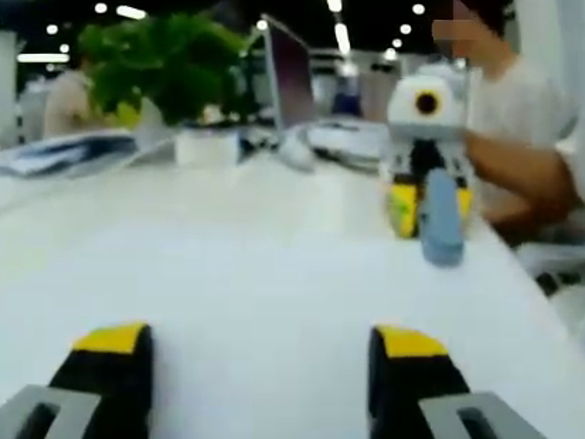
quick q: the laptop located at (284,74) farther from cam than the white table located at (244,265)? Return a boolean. True
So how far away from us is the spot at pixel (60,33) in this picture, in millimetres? The camera is 3415 millimetres from the spot at pixel (60,33).
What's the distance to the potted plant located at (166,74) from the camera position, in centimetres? About 37.2 centimetres.
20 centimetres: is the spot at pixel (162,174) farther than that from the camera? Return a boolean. True
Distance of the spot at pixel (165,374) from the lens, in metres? About 0.103 metres from the camera.
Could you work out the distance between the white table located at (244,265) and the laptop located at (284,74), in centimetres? roughly 48.5 centimetres
